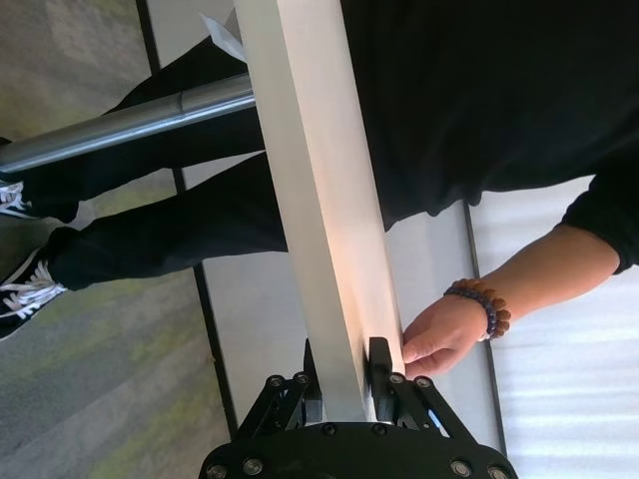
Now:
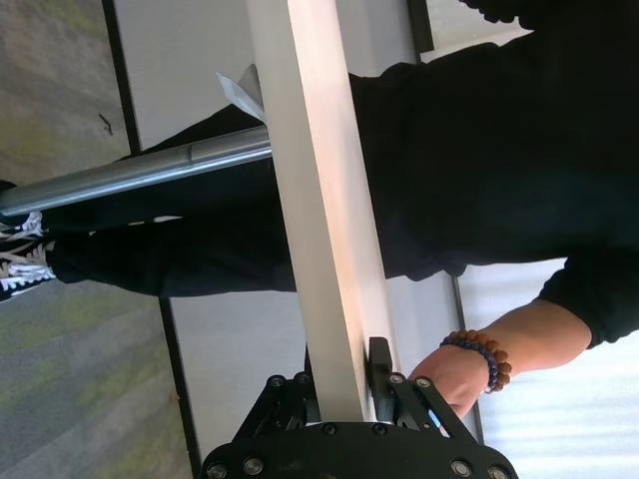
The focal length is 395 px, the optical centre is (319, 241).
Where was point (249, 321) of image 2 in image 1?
[277, 290]
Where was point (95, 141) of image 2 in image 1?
hidden
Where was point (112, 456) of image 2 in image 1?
[160, 407]
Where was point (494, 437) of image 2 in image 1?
[508, 396]
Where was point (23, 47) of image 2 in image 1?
[68, 36]
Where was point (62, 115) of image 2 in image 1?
[103, 99]
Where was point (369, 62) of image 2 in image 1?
hidden
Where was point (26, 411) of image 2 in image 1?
[89, 364]
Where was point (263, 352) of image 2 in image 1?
[291, 318]
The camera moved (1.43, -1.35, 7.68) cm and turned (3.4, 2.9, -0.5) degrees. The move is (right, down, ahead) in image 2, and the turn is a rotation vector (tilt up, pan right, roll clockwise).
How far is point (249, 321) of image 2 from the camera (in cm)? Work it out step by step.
In image 1: (277, 290)
Lens distortion: small
Without the rotation = (277, 290) rotated by (-3.4, -2.9, 0.5) degrees = (256, 314)
Parallax in x = 256 − 249 = 7 px, too small to triangulate
Estimated depth ≈ 134.2 cm
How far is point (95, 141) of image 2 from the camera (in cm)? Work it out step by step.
In image 1: hidden, so can't triangulate
Estimated depth ≈ 120.3 cm
